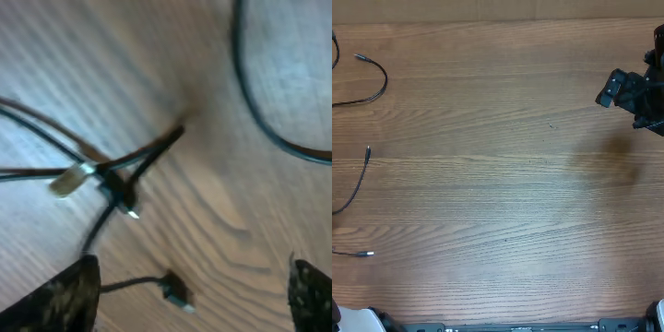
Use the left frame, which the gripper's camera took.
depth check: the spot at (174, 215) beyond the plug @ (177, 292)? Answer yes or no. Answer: No
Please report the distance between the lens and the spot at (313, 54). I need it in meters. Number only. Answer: 0.123
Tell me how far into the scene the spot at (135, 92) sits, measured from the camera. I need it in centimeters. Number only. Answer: 13.8
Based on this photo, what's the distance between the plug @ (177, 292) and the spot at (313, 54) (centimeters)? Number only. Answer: 16.7
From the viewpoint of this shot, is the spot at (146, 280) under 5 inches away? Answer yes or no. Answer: No
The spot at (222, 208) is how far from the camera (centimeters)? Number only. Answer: 16.7
